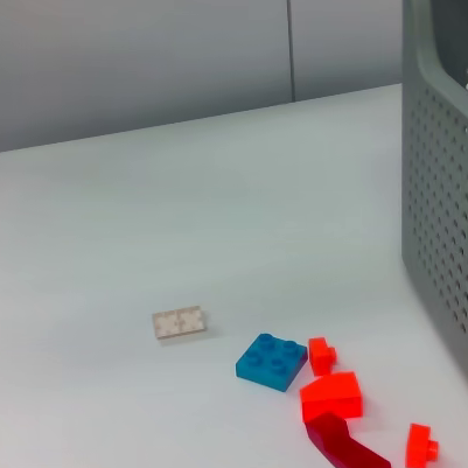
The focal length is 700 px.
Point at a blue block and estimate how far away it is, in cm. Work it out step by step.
Location: (272, 361)
Edges: (246, 352), (299, 370)
Span in the image = sqrt((299 - 246)^2 + (370 - 352)^2) = 56 px
True span ≈ 3.2 cm
Distance from the camera = focal length * true span / span in the image = 700 * 3.2 / 56 = 40.0 cm
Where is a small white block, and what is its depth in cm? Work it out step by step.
Location: (179, 322)
Edges: (154, 327), (202, 318)
Span in the image = sqrt((202 - 154)^2 + (327 - 318)^2) = 49 px
True span ≈ 3.2 cm
Distance from the camera = focal length * true span / span in the image = 700 * 3.2 / 49 = 45.7 cm
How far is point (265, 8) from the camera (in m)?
0.721
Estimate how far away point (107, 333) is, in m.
0.461
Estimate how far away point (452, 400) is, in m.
0.378
